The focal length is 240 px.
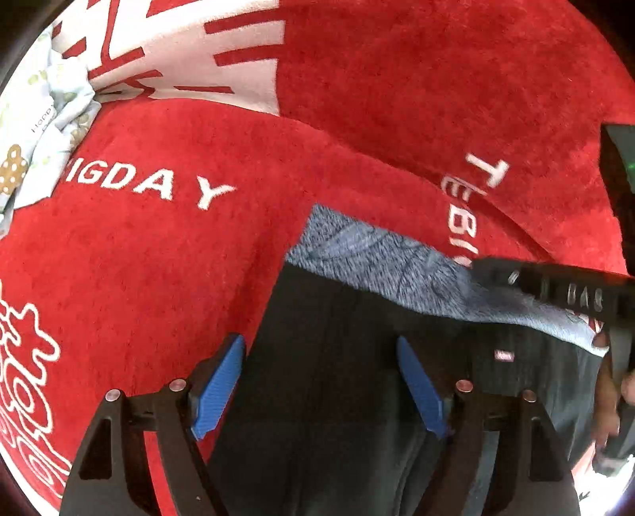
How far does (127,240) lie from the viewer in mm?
130

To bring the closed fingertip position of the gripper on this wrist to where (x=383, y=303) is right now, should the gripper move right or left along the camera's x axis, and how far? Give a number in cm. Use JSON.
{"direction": "right", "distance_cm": 3.6}

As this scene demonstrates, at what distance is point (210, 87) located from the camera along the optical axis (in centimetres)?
17.0

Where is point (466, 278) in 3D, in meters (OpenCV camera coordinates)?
(0.090, 0.007, 0.130)

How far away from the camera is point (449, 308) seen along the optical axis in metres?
0.13

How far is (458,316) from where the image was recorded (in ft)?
0.41

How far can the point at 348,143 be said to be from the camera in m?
0.18

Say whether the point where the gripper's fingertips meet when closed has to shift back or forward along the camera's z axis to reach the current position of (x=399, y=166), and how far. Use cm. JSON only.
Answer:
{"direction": "forward", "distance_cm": 4.9}

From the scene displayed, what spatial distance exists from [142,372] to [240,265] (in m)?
0.09

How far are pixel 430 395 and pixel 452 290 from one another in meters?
0.07

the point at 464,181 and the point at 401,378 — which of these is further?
the point at 464,181

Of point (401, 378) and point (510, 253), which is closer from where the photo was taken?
point (401, 378)

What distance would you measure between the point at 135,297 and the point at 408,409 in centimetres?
17.5

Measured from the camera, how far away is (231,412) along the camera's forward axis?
0.341 ft

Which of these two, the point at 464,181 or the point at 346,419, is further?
the point at 464,181

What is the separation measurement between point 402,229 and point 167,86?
27.3cm

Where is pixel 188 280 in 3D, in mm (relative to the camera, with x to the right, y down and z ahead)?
(-81, 9, 134)

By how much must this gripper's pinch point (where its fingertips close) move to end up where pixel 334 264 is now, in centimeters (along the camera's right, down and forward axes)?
(0.9, -3.6, 0.7)

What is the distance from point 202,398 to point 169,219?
0.411 feet

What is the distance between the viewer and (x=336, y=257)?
13.9 centimetres

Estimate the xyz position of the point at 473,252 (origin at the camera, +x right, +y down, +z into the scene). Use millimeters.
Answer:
(119, -11, 162)

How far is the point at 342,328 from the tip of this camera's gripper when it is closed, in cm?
1.4

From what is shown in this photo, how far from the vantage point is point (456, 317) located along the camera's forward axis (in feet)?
0.41

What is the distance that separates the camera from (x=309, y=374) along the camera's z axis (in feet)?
0.37

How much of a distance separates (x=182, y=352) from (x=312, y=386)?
0.08 m
